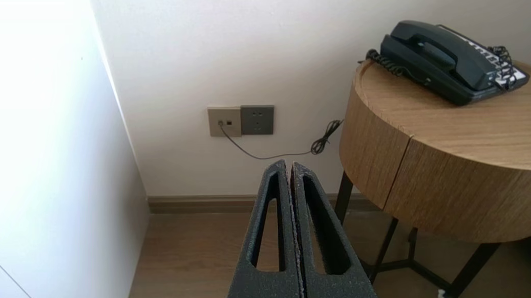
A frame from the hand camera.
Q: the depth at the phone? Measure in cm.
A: 51.4 centimetres
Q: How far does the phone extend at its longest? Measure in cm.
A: 23.0 centimetres
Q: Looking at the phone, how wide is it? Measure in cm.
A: 9.8 centimetres
